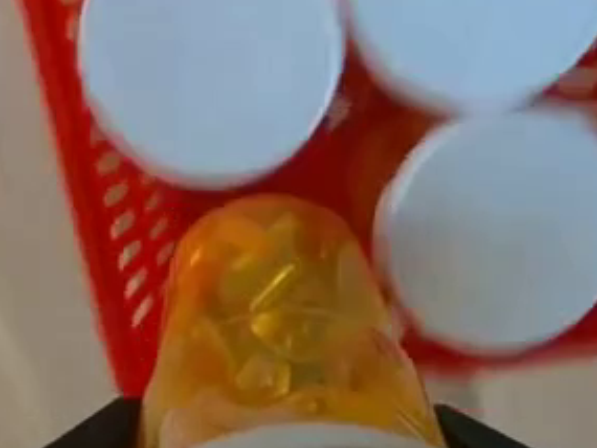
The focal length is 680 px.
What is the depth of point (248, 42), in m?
0.113
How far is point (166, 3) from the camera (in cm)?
11.2
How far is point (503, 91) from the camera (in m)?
0.112
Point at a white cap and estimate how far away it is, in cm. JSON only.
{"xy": [212, 34], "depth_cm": 11.3}
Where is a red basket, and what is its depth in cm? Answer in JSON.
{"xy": [133, 212], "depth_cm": 13.7}
